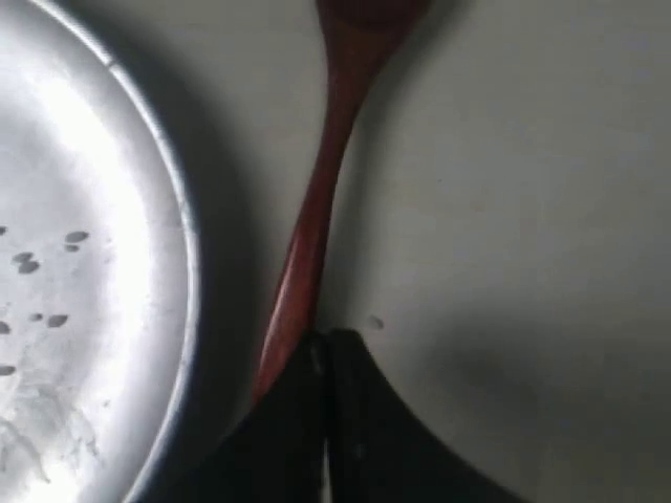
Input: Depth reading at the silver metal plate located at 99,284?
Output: About 6.0 in.
